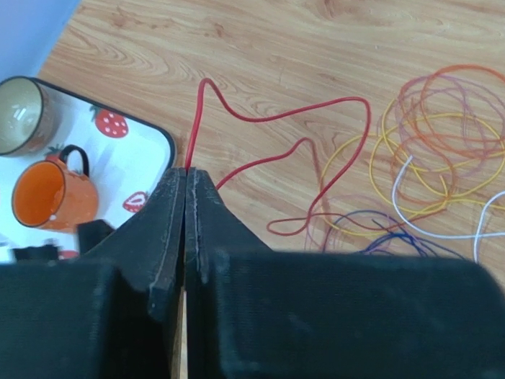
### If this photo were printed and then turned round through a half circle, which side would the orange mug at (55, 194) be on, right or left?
right

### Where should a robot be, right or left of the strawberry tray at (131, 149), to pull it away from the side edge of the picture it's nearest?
right

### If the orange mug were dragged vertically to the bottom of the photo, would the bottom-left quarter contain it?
yes

